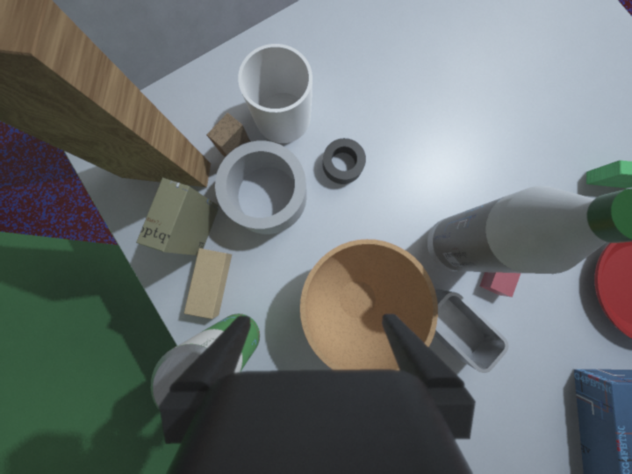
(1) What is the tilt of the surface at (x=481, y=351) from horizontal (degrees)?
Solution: 89
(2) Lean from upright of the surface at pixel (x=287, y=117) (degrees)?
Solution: 1
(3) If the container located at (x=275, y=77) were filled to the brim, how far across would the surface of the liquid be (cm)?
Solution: 7.1
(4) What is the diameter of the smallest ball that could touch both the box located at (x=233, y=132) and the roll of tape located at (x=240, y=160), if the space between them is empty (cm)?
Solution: 1.0
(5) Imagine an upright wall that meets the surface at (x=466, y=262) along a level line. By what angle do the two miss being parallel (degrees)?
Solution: 0
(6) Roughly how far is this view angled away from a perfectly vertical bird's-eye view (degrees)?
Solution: 7
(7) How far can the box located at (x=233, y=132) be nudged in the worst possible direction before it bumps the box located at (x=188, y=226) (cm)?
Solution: 5.7
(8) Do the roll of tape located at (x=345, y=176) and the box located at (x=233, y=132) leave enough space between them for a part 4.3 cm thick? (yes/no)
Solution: Yes
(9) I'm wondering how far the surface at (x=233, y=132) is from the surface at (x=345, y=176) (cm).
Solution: 13.9
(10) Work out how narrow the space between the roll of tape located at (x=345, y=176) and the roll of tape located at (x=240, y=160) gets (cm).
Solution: 2.9
